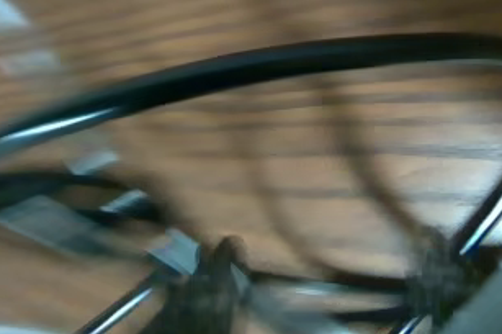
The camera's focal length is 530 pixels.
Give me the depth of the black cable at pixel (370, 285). Around 0.149m.
